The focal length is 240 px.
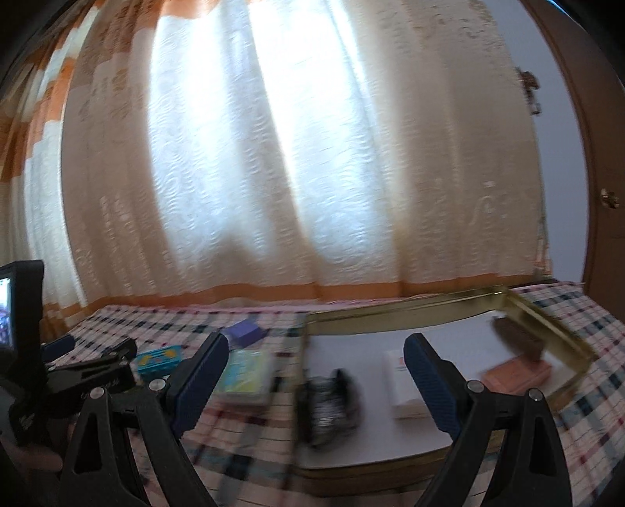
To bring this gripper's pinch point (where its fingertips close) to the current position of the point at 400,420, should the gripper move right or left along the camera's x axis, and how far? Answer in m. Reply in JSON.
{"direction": "right", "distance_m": 0.071}

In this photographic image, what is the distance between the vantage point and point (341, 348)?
10.59 inches

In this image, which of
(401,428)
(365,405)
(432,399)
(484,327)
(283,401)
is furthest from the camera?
(484,327)

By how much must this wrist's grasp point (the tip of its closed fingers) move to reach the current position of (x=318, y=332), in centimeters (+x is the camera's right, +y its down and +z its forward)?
(0.4, 4.1, 15.8)

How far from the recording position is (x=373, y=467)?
124 millimetres

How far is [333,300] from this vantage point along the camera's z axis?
414 millimetres

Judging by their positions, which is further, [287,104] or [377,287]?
[377,287]

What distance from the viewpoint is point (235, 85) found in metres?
0.289

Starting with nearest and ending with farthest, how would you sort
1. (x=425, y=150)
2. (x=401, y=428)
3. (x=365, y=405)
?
1. (x=401, y=428)
2. (x=365, y=405)
3. (x=425, y=150)

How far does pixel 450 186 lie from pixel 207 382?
38.7 cm

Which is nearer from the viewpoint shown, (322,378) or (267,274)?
(322,378)

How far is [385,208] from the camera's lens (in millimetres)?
342

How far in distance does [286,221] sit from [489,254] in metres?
0.356

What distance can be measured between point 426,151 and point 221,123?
346 millimetres

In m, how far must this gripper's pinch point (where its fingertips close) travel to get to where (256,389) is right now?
0.118

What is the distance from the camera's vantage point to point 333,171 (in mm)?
329

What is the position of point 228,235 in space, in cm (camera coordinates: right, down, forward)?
(-16.3, -6.2, 42.9)

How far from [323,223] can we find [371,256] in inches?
3.60

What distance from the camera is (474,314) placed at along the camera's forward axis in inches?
11.04

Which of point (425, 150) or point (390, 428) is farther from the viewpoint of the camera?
point (425, 150)

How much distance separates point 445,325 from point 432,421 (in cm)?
15.7

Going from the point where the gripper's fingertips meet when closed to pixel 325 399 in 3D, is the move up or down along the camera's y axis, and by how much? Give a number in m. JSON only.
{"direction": "down", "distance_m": 0.067}

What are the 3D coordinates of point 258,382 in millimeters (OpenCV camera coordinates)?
(-54, 109, 208)

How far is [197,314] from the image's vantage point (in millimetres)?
412

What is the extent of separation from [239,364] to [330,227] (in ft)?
0.773

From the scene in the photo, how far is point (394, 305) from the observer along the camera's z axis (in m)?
0.283

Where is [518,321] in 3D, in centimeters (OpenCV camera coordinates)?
(27.1, 7.0, 22.9)
